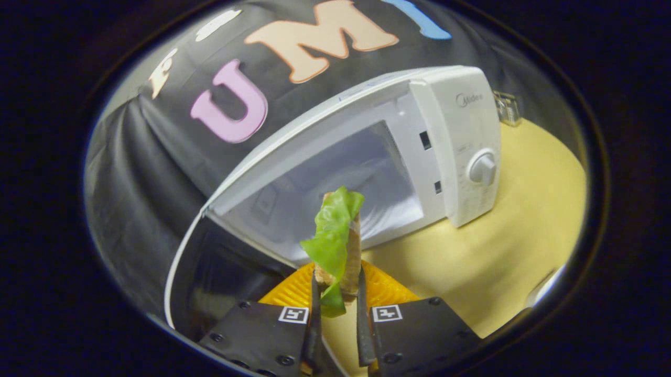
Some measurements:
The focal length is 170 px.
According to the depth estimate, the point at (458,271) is 6.9 inches from the camera.
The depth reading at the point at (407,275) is 8.8 inches.
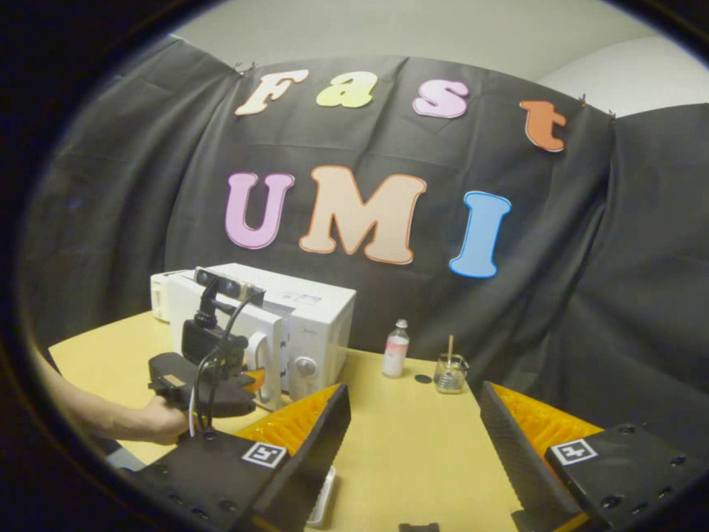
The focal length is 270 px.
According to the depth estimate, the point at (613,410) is 12.8 inches from the camera.
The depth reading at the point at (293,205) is 33.8 inches.
